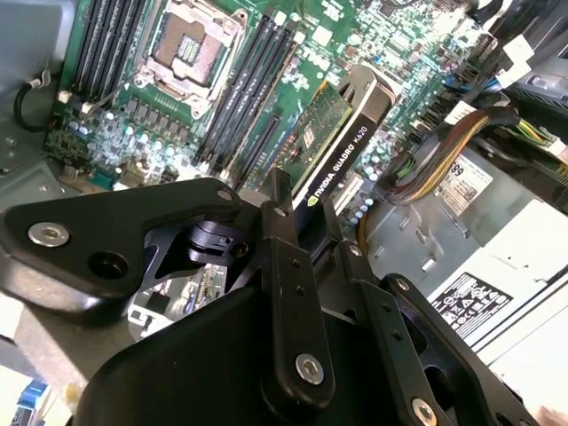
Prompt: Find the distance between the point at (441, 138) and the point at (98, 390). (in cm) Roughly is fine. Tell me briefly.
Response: Approximately 33 centimeters.

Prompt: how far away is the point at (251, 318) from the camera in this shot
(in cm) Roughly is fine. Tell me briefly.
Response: Around 8 centimeters.

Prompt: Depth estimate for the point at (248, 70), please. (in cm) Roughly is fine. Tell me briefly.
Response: The camera is 31 centimeters from the point at (248, 70).

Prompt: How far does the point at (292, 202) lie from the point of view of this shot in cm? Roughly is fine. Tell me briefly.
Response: Roughly 14 centimeters from the viewpoint.

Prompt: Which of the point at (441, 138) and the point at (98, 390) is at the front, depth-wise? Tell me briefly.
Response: The point at (98, 390) is nearer.

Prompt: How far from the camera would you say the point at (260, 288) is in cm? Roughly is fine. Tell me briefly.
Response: About 9 centimeters from the camera.

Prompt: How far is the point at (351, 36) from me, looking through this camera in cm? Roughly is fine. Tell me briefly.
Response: About 30 centimeters from the camera.

